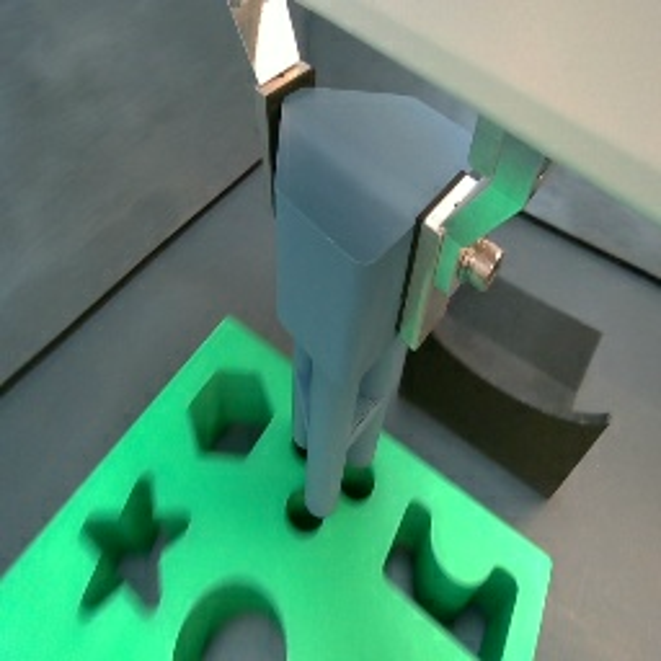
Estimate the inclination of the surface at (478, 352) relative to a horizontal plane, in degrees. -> 1
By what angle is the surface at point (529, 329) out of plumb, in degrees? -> 35
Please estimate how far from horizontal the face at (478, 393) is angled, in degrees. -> 89
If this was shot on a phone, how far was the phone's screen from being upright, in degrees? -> 49
